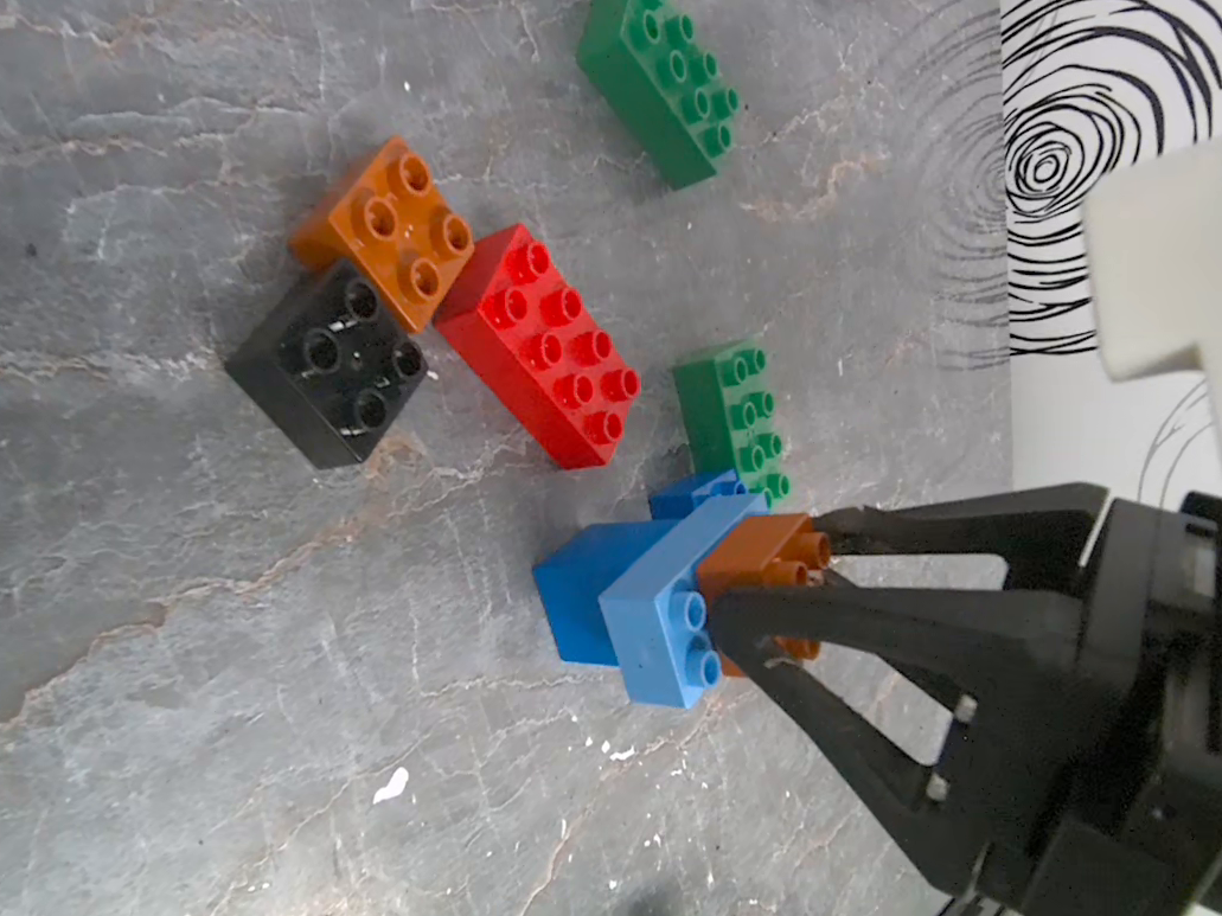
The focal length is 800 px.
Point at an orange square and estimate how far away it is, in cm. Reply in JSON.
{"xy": [381, 224], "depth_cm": 18.4}
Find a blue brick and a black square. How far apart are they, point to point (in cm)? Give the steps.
Blue brick: pixel (650, 609), depth ≈ 20.4 cm
Black square: pixel (326, 366), depth ≈ 17.2 cm
Offset in the image plane ≈ 9.0 cm
Depth offset = 20.4 − 17.2 = 3.2 cm
Straight-line distance = √(offset in the image plane² + depth offset²) = √(9.0² + 3.2²) = 9.6 cm
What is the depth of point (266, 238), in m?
0.186
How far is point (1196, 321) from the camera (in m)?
0.124
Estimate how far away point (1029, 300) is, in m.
0.698
